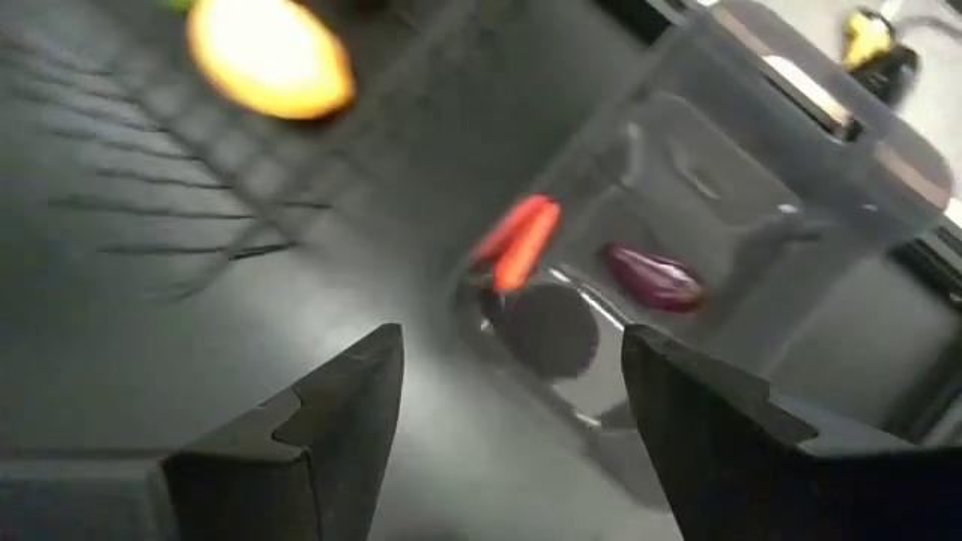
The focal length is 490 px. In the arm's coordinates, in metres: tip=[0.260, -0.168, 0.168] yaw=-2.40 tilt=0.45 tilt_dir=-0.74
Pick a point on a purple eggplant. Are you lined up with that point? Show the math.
Purple eggplant: at (656, 278)
Spot straight below the gripper: (510, 328)
Gap right in the picture ≈ 0.079 m
Gap up in the picture ≈ 0.028 m
Picture right, in the arm's axes = (cos(yaw), sin(yaw)) = (cos(-2.40), sin(-2.40)) = (-0.737, -0.675)
Picture up, in the arm's axes = (-sin(yaw), cos(yaw)) = (0.675, -0.737)
Move = gap right × picture right + gap up × picture up = 0.079 × (-0.737, -0.675) + 0.028 × (0.675, -0.737) = (-0.039, -0.074) m
Target = tip + move = (0.260, -0.168) + (-0.039, -0.074) = (0.221, -0.242) m
Distance to move = √((-0.039)² + (-0.074)²) = 0.084 m
Lined up (within 0.02 m)? 0.084 ≥ 0.02, so no
